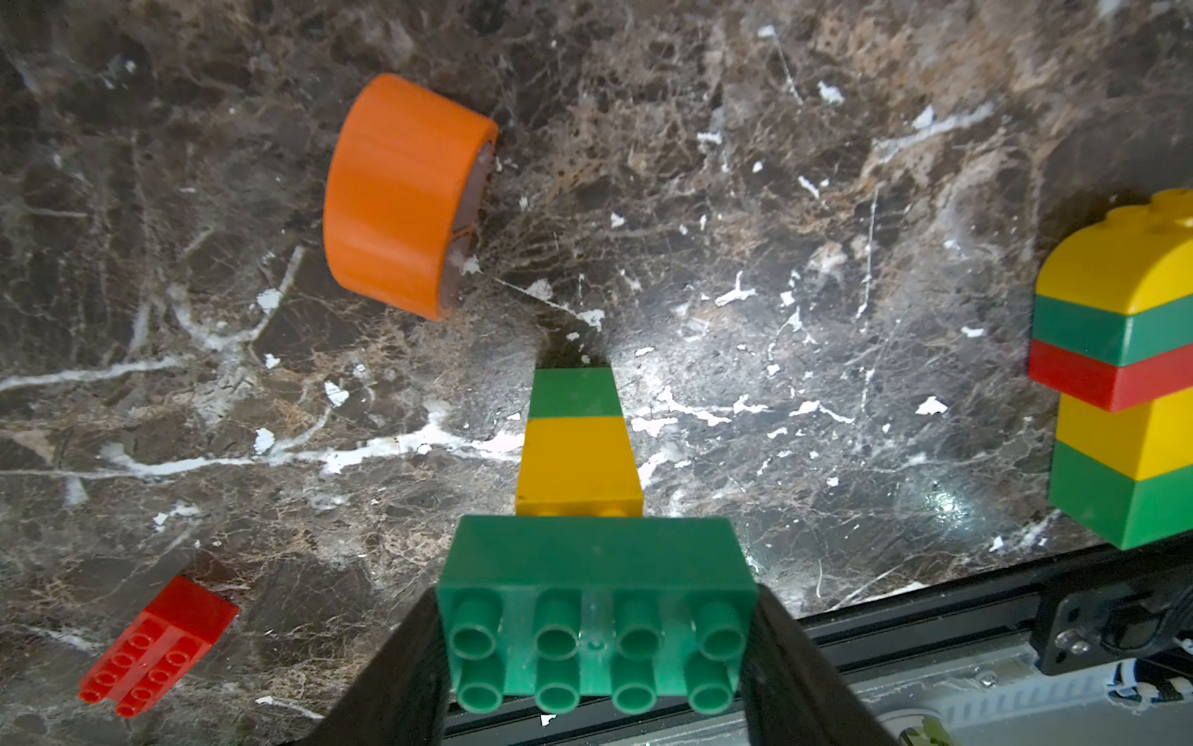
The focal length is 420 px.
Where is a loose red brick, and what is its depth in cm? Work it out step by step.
Location: (158, 646)
Edge pixels: (129, 626), (183, 675)
Apparent size = sqrt((183 - 129)^2 + (675 - 626)^2) = 73 px
Physical size: about 3.1 cm
Depth = focal length * physical size / apparent size = 420 * 3.1 / 73 = 17.8 cm
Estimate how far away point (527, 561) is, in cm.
8.4
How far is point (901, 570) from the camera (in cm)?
22.8
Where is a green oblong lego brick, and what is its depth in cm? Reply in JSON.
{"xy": [598, 581], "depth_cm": 8.0}
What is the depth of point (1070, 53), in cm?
13.9
